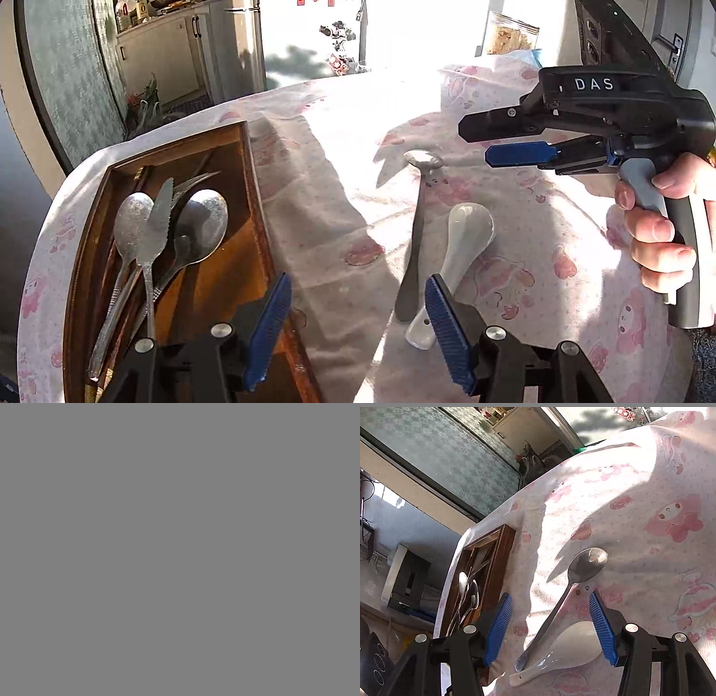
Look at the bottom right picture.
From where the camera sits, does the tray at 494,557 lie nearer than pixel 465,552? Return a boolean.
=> true
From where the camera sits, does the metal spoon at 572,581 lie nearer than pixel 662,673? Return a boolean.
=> false
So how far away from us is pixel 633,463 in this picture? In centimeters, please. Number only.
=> 20.7
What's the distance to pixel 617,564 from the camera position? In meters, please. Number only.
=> 0.165
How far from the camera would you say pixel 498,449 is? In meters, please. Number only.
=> 1.608
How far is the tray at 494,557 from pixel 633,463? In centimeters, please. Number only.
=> 26.7
